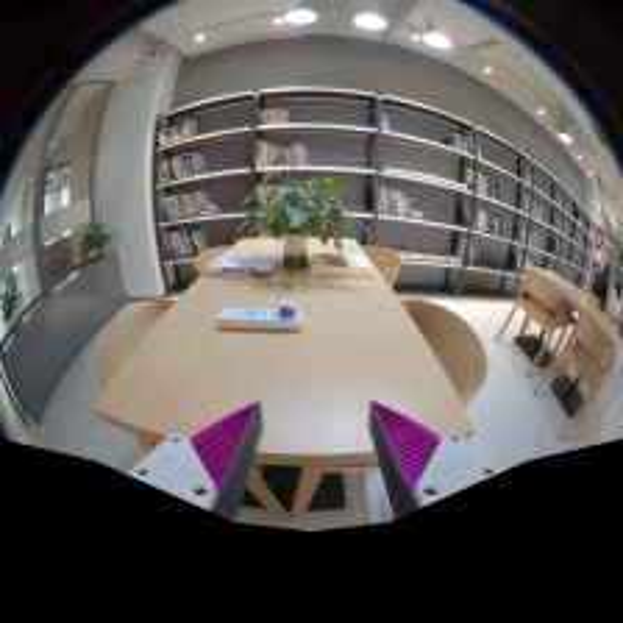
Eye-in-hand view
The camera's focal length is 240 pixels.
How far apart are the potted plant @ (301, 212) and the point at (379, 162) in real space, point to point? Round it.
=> about 156 centimetres
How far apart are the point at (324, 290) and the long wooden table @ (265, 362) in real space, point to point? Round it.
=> about 35 centimetres
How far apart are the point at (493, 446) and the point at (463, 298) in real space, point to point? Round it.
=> about 194 centimetres
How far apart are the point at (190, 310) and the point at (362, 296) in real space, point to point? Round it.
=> about 50 centimetres
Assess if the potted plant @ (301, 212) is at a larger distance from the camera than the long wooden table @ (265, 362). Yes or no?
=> yes
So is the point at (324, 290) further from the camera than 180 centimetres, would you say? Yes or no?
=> no
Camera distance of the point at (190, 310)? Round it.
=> about 62 centimetres
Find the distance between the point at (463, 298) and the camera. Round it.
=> about 242 centimetres
